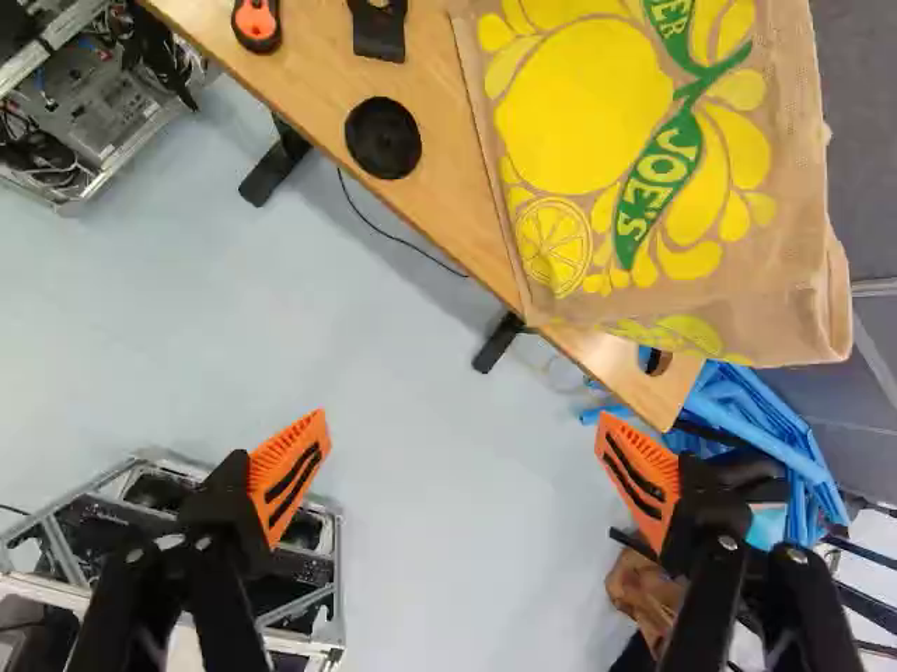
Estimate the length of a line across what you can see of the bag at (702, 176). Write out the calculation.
Real size ≈ 31.4 cm
Edges: (493, 193), (824, 167)
Size in the image = √((824 - 493)² + (193 - 167)²) = 332 px
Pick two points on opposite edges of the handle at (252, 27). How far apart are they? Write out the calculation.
Real size ≈ 4.5 cm
Edges: (233, 27), (279, 27)
Size in the image = 279 - 233 = 46 px
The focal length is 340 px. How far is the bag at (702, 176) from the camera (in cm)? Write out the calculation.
Depth = focal length · real size / size in the image = 340 · 31.4 / 332 = 32.2 cm
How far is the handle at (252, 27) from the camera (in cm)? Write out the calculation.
Depth = focal length · real size / size in the image = 340 · 4.5 / 46 = 33.3 cm
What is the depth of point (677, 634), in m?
0.082
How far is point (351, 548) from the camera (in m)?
1.072
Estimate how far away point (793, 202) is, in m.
0.234
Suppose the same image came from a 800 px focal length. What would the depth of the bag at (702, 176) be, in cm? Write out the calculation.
Depth = focal length · real size / size in the image = 800 · 31.4 / 332 = 75.7 cm
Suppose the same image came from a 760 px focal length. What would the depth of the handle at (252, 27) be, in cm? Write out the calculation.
Depth = focal length · real size / size in the image = 760 · 4.5 / 46 = 74.3 cm
